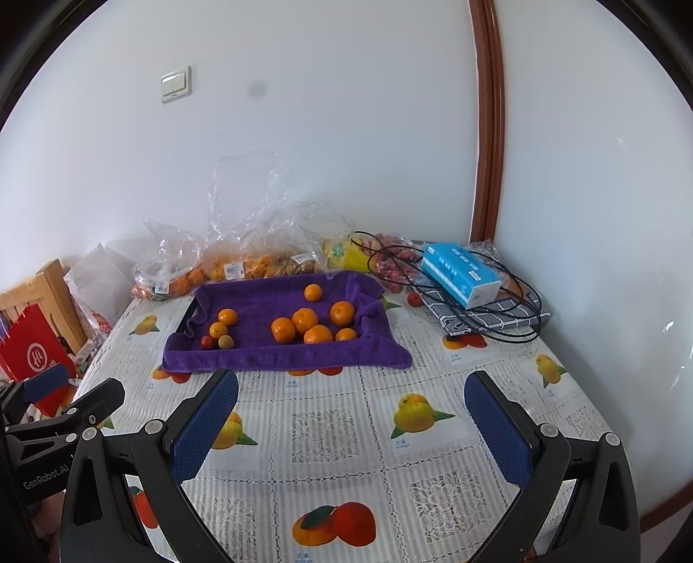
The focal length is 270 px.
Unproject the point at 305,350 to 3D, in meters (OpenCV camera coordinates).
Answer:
(-0.065, 0.077, 0.363)

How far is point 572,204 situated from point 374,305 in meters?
0.445

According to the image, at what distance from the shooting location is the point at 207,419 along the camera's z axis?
0.259ft

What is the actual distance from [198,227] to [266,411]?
533 millimetres

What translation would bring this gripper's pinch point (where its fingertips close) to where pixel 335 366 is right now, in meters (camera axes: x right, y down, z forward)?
(-0.026, 0.066, 0.245)

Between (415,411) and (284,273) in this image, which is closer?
(415,411)

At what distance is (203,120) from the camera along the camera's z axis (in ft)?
1.518

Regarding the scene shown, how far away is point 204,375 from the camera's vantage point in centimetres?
35.3

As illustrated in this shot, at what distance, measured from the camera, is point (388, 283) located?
1.760 ft

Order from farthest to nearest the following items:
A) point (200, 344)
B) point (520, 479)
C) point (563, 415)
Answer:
point (200, 344)
point (563, 415)
point (520, 479)

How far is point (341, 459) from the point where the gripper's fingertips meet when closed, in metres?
0.192

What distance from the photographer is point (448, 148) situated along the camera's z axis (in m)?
0.588

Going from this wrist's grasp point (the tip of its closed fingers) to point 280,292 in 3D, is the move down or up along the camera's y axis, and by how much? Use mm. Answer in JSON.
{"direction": "up", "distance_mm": 41}

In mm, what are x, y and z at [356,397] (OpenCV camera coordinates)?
(6, 134, 332)

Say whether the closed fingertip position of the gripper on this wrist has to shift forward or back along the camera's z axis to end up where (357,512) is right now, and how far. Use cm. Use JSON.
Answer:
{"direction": "forward", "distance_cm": 7.2}

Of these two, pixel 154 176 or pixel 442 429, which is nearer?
pixel 442 429

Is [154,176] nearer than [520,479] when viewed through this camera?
No

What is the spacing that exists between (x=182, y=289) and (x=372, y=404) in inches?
19.38

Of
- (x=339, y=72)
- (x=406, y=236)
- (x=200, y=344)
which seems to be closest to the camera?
(x=200, y=344)

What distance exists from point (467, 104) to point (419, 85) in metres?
0.140

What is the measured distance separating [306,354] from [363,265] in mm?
273

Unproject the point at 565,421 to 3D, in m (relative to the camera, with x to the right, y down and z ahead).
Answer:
(0.299, 0.178, 0.253)

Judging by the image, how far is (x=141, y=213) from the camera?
546mm

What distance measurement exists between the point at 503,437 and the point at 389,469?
0.222 metres

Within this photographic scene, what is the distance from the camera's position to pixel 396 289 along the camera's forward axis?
52.8 centimetres

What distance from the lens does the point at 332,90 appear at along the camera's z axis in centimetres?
48.1

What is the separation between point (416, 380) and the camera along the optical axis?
35.1cm
